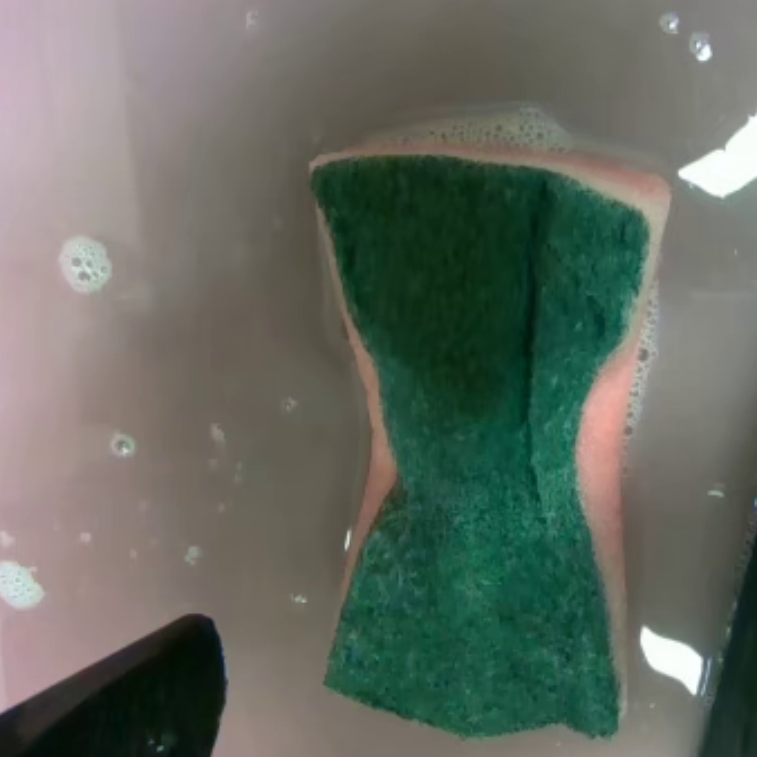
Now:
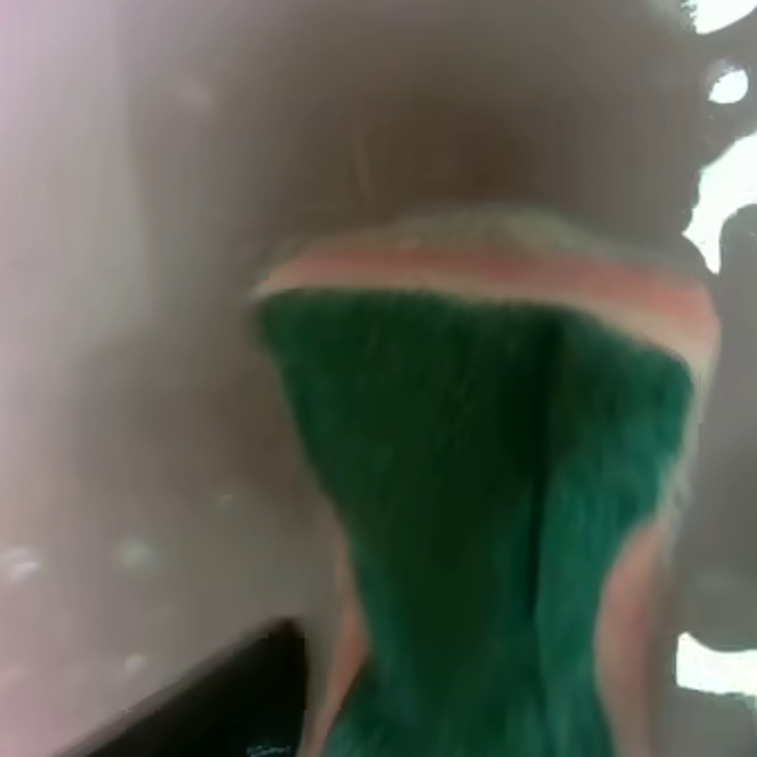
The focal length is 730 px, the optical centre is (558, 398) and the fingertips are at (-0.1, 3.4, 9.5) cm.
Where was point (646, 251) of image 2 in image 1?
[618, 153]
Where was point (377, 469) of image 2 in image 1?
[408, 295]
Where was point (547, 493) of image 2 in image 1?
[538, 310]
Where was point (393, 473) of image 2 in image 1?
[421, 297]
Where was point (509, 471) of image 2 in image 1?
[509, 291]
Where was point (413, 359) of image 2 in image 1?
[435, 205]
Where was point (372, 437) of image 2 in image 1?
[404, 269]
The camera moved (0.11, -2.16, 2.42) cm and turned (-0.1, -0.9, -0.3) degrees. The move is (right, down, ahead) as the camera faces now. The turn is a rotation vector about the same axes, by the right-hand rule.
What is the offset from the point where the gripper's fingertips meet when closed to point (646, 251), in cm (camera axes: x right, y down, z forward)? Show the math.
In image 1: (618, 153)
Lens distortion: small
Without the rotation = (618, 153) rotated by (0.1, 0.9, 0.3) degrees = (631, 152)
Shift in y = 152 - 251 = -99 px
Pixels from centre = 152 - 398 = -246 px
Depth = (focal length × move down - pixels from centre × move ahead) / shift = (730 × (-2.16) - (-246) × 2.42) / (-99) = (-1576.8 - (-595.32)) / (-99) = -981.48 / (-99) = 9.9 cm
Right of the camera = (x - centre x) × depth / focal length = (646 - 558) × 9.9 / 730 = 1.2 cm
Down from the camera = (y - centre y) × depth / focal length = (251 - 398) × 9.9 / 730 = -2.0 cm
From the fingertips = (right, down, depth) - fingertips = (1.2, -2.0, 9.9) - (-0.1, 3.4, 9.5) = (1.3, -5.4, 0.4) cm
Is that point where the fingertips would close? no
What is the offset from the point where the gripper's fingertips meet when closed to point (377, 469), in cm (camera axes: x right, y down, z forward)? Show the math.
In image 1: (408, 295)
Lens distortion: small
Without the rotation = (408, 295) rotated by (0.1, 0.9, 0.3) degrees = (420, 293)
Shift in y = 293 - 469 = -176 px
Pixels from centre = 293 - 398 = -105 px
Depth = (focal length × move down - pixels from centre × move ahead) / shift = (730 × (-2.16) - (-105) × 2.42) / (-176) = (-1576.8 - (-254.1)) / (-176) = -1322.7 / (-176) = 7.5 cm
Right of the camera = (x - centre x) × depth / focal length = (377 - 558) × 7.5 / 730 = -1.9 cm
Down from the camera = (y - centre y) × depth / focal length = (469 - 398) × 7.5 / 730 = 0.7 cm
From the fingertips = (right, down, depth) - fingertips = (-1.9, 0.7, 7.5) - (-0.1, 3.4, 9.5) = (-1.8, -2.7, -2.0) cm
Is that point where the fingertips would close? no
